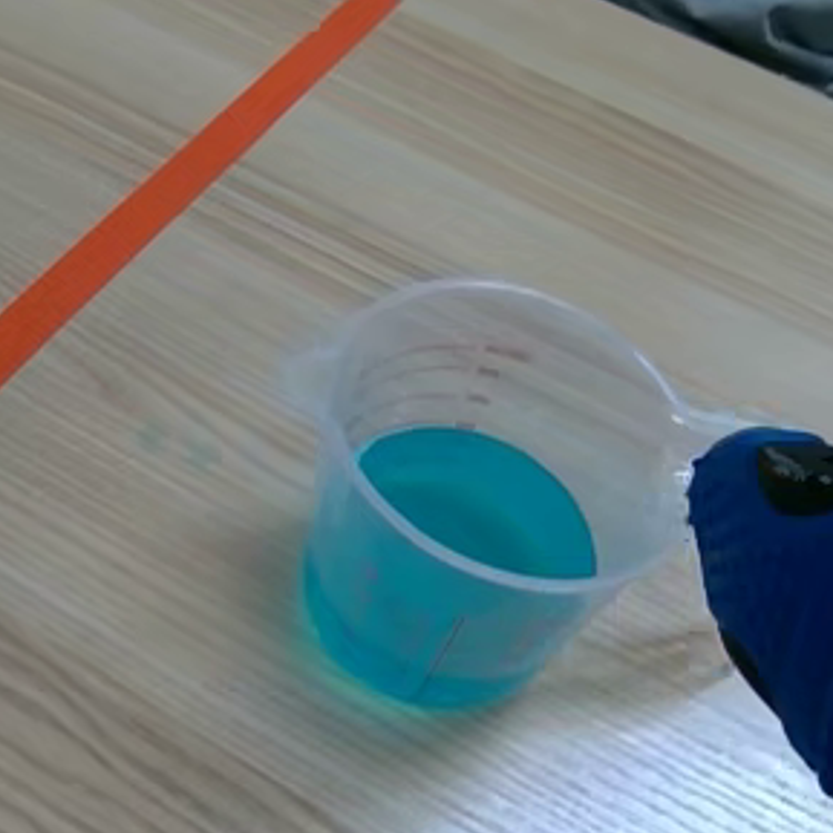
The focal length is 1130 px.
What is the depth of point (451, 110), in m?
0.47
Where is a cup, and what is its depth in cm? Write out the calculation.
Location: (508, 453)
Endpoints: (309, 614), (613, 331)
Size in the image = √((613 - 309)² + (614 - 331)²) = 415 px
Physical size ≈ 11.0 cm
Depth = focal length · physical size / size in the image = 1130 · 11.0 / 415 = 30.0 cm
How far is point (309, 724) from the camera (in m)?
0.31
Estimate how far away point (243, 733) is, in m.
0.30
